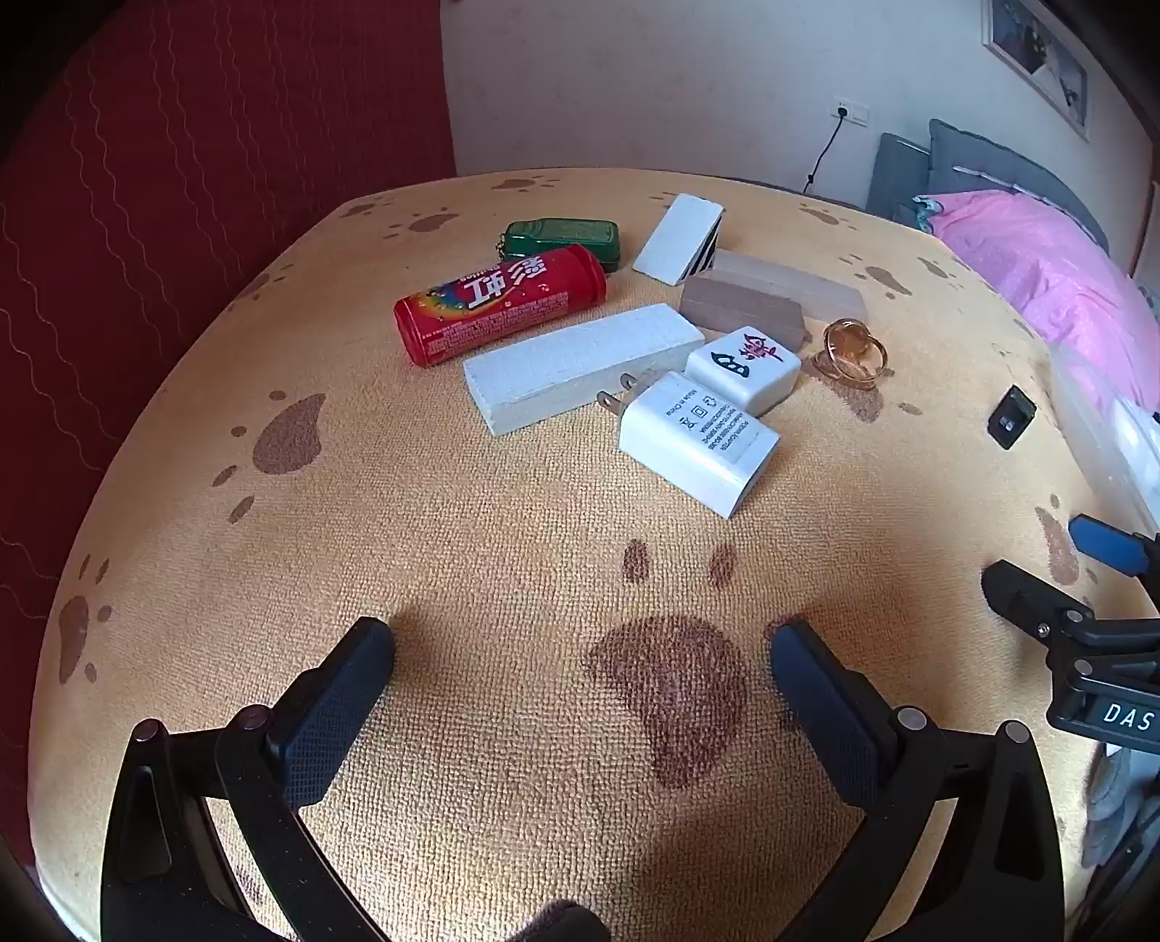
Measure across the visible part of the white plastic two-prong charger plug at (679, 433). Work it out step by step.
Physical size ≈ 3.2 cm
Edge pixels: (654, 472), (710, 388)
Size in the image = sqrt((710 - 654)^2 + (472 - 388)^2) = 101 px
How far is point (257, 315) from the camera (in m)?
0.223
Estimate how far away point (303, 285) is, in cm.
24.2
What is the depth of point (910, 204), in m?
1.008
